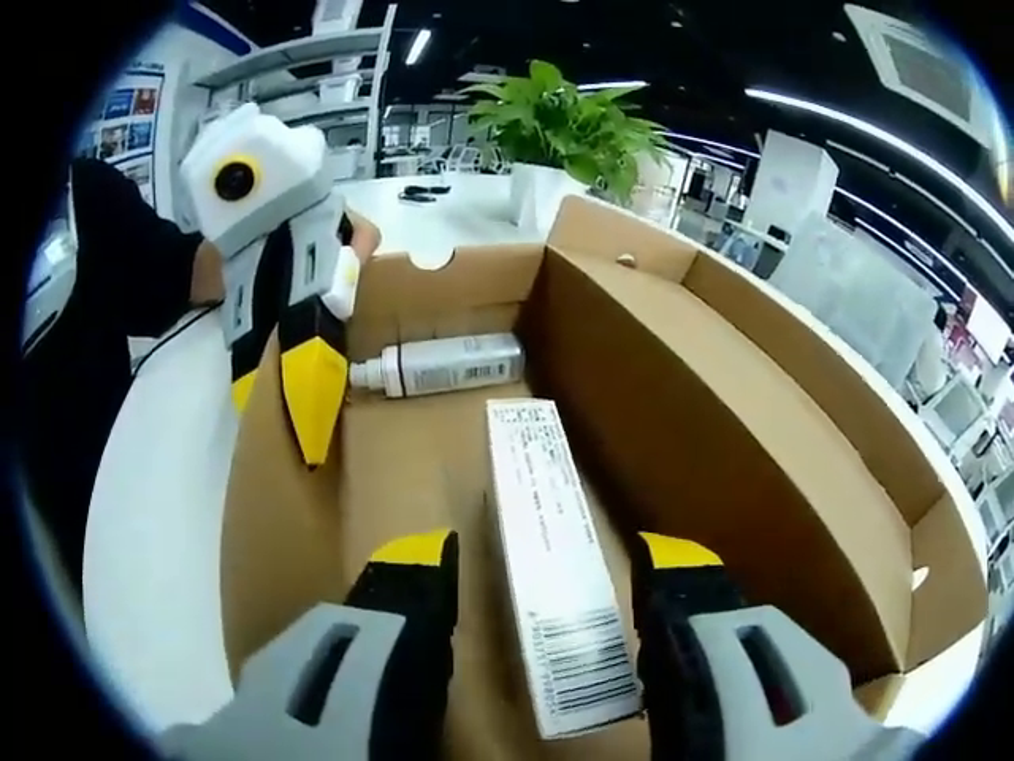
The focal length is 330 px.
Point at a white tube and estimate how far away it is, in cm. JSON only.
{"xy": [417, 368], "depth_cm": 19.7}
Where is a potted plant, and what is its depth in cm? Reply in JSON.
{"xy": [567, 138], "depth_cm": 43.4}
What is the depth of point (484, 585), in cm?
12.7
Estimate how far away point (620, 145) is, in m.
0.44
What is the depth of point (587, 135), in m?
0.44
